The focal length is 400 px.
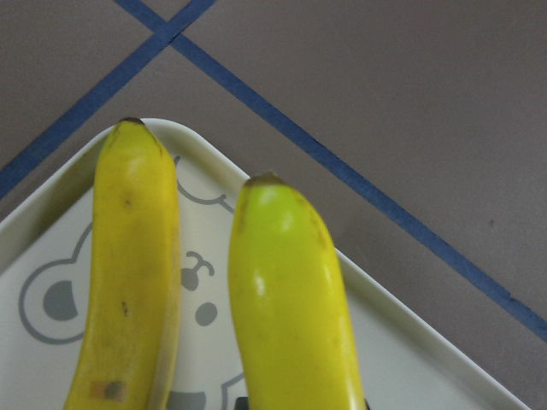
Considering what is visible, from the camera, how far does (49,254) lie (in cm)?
17.3

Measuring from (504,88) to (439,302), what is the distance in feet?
0.47

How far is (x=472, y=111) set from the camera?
23.9 centimetres

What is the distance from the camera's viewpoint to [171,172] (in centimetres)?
16.5

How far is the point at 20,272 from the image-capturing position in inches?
6.64

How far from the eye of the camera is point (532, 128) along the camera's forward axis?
0.805 ft

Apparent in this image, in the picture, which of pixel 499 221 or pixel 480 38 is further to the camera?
pixel 480 38

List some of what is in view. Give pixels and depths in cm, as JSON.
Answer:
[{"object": "brighter banana", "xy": [291, 299], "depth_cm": 11.3}, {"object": "duller banana", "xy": [129, 273], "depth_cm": 14.2}]

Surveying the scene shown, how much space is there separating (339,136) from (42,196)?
0.483 ft

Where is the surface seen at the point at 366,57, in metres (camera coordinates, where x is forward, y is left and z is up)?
(0.234, -0.054, 0.088)

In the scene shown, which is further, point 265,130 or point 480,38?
point 480,38

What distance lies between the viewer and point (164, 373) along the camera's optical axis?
0.15 m

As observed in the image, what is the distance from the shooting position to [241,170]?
0.19m

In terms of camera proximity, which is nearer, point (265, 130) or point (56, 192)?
point (56, 192)

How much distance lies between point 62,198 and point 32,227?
0.02m

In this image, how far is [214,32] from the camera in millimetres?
218

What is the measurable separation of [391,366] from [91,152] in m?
0.17

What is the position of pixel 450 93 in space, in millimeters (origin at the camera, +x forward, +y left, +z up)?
(240, -107, 69)
